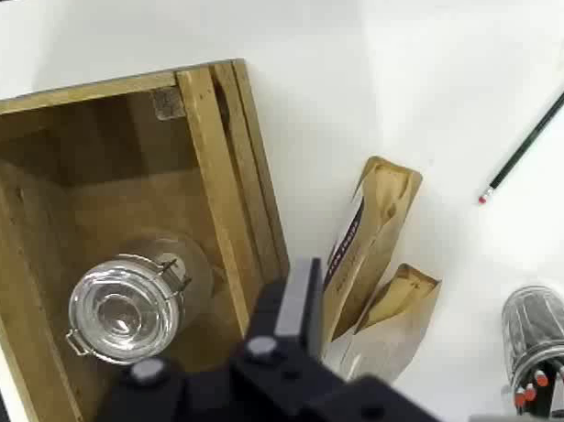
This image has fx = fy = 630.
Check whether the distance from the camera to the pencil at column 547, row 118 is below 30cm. No
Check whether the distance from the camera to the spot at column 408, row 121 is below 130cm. Yes
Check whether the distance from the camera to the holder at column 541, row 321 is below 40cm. No
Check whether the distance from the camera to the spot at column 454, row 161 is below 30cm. No
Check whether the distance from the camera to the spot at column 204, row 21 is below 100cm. Yes
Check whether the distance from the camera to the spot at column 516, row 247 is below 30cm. No
